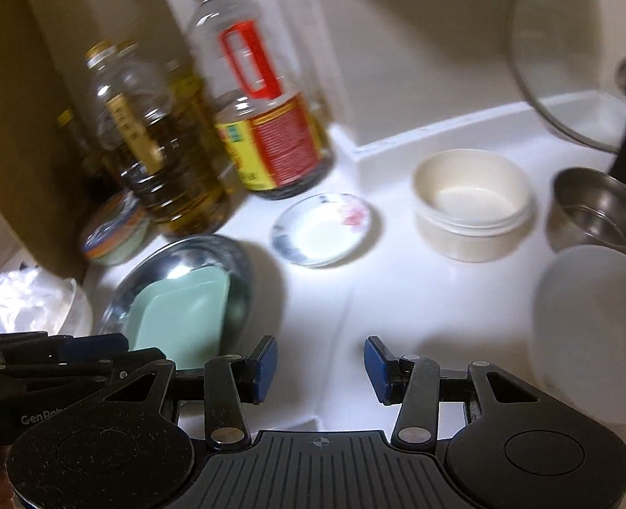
- the surface at x=494, y=433/the surface at x=53, y=153 farther from lens: The surface at x=53, y=153
- 3D dist the surface at x=481, y=22 to the surface at x=53, y=153: 25.8in
- Euclidean the surface at x=314, y=386–the surface at x=494, y=433: 7.4in
- the surface at x=229, y=414 depth estimate: 2.5in
- the surface at x=314, y=386 camera range: 8.8in
- viewer distance to the surface at x=431, y=402: 2.7in
- est. distance the surface at x=229, y=414 to the surface at x=431, y=402: 1.9in
